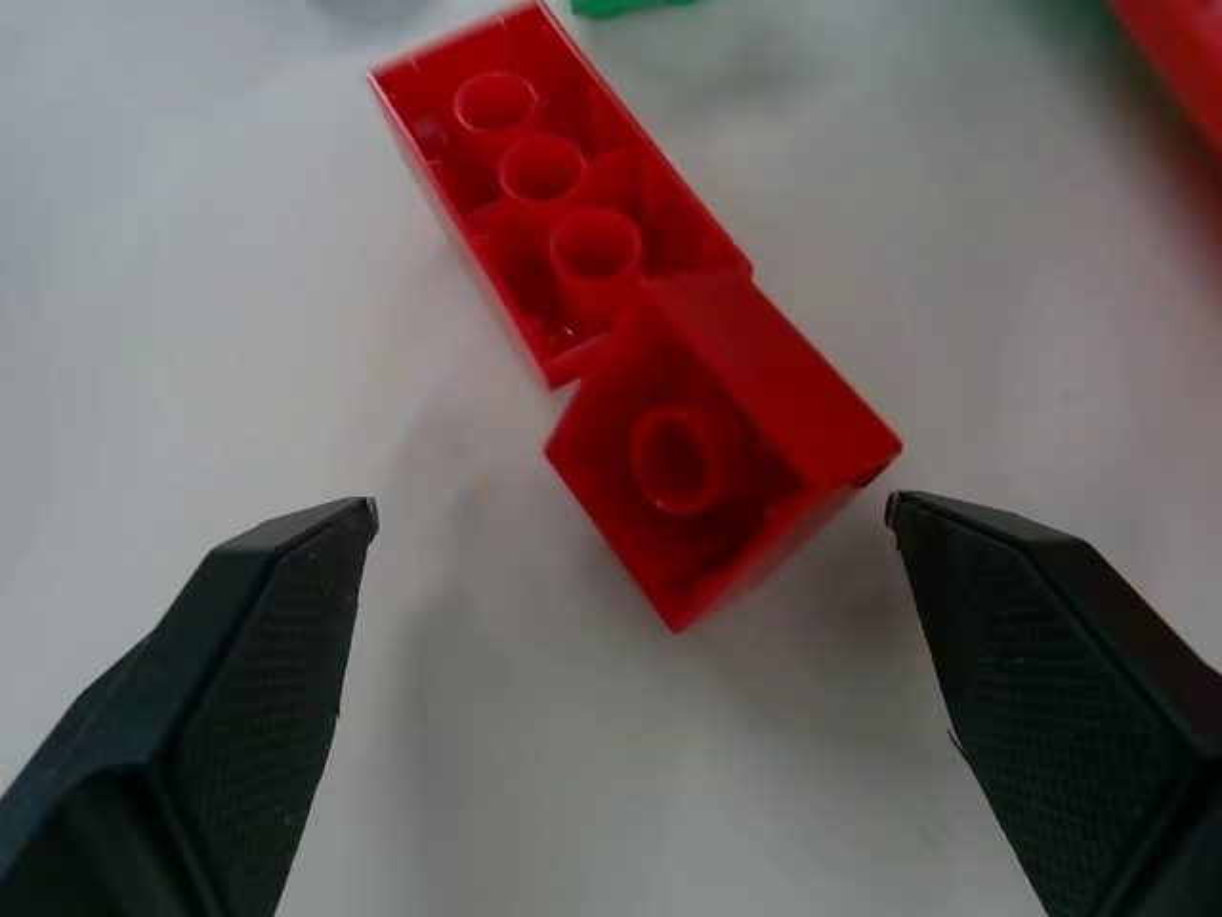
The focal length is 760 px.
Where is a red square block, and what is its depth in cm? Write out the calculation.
Pixel: (711, 440)
Edges: (596, 522), (805, 340)
Apparent span = sqrt((805 - 596)^2 + (522 - 340)^2) = 277 px
Actual span ≈ 3.6 cm
Depth = focal length * actual span / apparent span = 760 * 3.6 / 277 = 9.9 cm
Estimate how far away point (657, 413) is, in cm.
9.4
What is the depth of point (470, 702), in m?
0.11
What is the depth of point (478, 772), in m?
0.11
